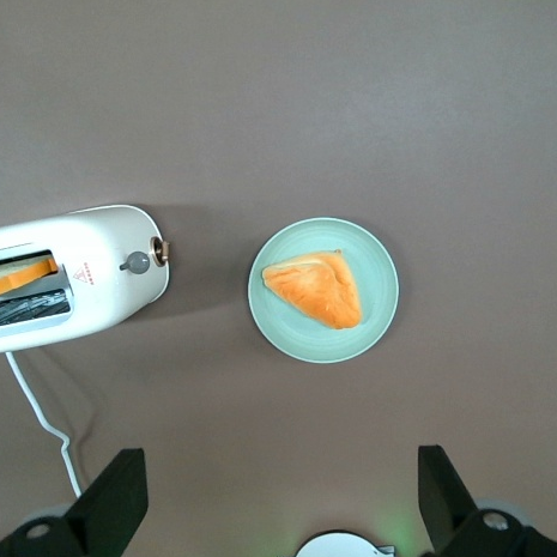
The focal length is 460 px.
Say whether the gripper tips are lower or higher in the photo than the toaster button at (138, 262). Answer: Lower.
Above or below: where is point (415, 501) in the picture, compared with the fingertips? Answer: Below.
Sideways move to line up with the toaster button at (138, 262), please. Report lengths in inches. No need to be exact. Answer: Left: 7 inches.
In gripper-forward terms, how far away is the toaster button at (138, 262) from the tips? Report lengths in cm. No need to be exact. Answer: Around 34 centimeters.
